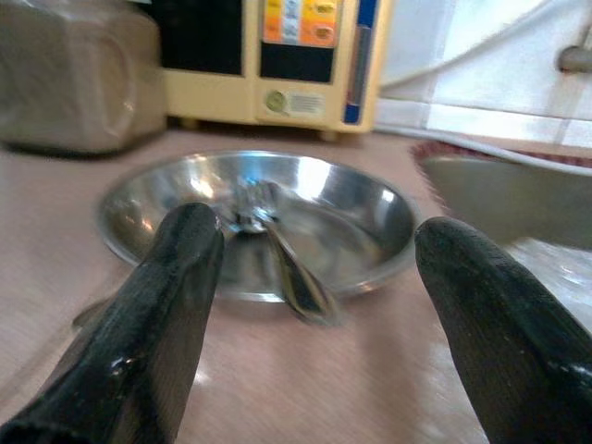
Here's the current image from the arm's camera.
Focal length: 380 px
Query: Find the depth of point column 413, row 191. Report lengths in centimeters.
Result: 31.1 centimeters
Query: Which lies at a shorter distance from the camera: point column 406, row 130 or the fork at column 264, row 222?
Result: the fork at column 264, row 222
Query: Along the viewing direction, how far away is point column 305, row 125, in centimeters?
Result: 37.7 centimeters
Query: What is the depth value of point column 307, row 162, in centimeters?
Result: 26.3 centimeters
Query: is point column 431, row 165 further away than 110 centimeters from cam
Answer yes or no.
Result: no
Query: What's the depth to point column 133, row 37, in centimeters?
Result: 29.6 centimeters
